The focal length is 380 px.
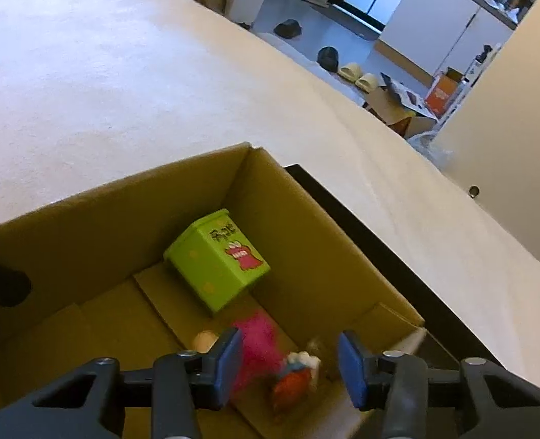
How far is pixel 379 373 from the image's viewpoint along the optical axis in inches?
3.61

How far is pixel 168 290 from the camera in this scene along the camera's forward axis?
23.7 centimetres

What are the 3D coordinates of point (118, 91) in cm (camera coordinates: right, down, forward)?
(-16.9, -14.4, 38.5)

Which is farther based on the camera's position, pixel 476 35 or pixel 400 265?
pixel 476 35

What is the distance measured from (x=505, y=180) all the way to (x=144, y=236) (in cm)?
142.8

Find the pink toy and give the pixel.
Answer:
[262, 348]

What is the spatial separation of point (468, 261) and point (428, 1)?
234.5cm

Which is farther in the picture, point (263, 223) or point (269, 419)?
point (263, 223)

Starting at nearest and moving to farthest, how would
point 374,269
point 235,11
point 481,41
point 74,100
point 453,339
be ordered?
point 374,269, point 453,339, point 74,100, point 235,11, point 481,41

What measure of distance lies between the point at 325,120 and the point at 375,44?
2.305 meters

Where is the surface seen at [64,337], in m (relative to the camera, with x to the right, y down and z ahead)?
(-0.120, 0.066, 0.189)

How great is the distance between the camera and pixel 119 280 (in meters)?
0.225

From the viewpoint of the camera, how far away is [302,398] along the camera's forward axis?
0.208m

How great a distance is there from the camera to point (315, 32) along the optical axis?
2.179 metres

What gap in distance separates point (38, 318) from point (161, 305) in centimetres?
7.9

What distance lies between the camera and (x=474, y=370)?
0.075 meters

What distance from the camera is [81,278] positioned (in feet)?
0.635

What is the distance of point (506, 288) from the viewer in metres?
0.402
